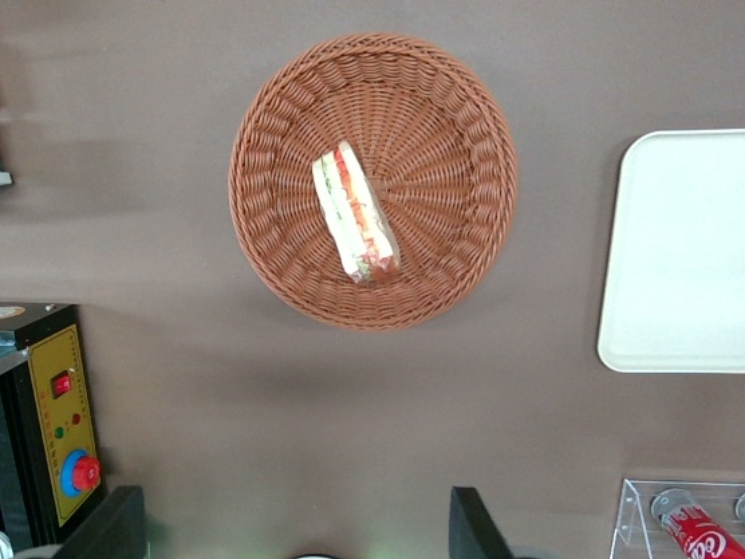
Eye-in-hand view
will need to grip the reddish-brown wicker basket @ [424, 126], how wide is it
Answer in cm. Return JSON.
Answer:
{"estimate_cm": 29.1}
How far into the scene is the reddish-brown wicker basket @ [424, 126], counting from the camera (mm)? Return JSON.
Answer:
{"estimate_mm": 546}
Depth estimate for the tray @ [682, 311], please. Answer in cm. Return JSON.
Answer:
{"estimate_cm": 58.7}
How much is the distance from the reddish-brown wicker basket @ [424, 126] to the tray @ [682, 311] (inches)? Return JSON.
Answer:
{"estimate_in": 14.2}
